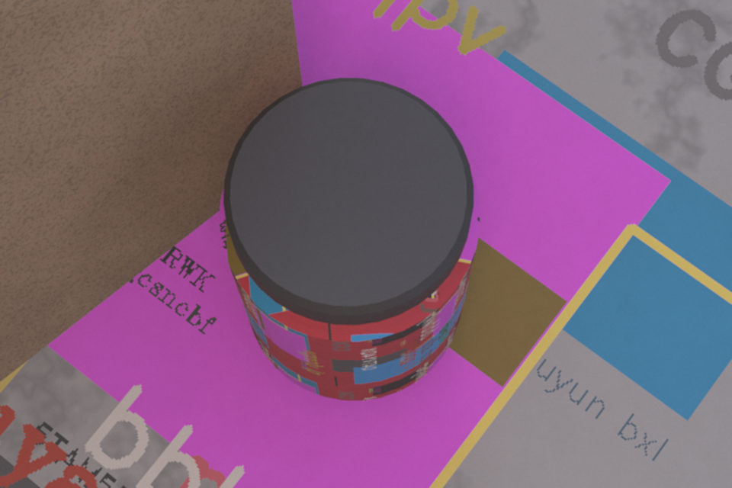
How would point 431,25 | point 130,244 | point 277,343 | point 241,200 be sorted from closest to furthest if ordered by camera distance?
1. point 241,200
2. point 277,343
3. point 130,244
4. point 431,25

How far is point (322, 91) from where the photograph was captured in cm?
39.5

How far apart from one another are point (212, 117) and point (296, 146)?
0.175ft

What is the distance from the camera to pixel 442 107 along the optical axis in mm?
517

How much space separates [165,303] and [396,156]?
140 mm

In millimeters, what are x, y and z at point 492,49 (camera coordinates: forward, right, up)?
(523, 46, 70)

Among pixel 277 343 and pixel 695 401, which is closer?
pixel 277 343

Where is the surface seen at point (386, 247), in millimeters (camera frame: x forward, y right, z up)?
(382, 5, -1)

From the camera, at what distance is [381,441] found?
483 mm

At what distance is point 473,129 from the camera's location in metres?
0.515

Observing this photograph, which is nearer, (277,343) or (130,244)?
(277,343)

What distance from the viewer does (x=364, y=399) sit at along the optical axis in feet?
1.572

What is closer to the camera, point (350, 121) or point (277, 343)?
point (350, 121)

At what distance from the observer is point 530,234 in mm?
503

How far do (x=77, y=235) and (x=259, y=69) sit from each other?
0.074 m

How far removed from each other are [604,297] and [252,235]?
0.160 meters

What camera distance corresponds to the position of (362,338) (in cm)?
39.5

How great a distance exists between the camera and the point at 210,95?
42.1 centimetres

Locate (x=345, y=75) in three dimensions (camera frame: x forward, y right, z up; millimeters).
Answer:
(521, -7, 61)

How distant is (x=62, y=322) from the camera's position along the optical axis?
486 mm

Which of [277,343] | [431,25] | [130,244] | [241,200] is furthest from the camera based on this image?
[431,25]

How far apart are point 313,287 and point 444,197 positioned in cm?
4.3

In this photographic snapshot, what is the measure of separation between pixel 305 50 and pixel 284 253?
0.159 m
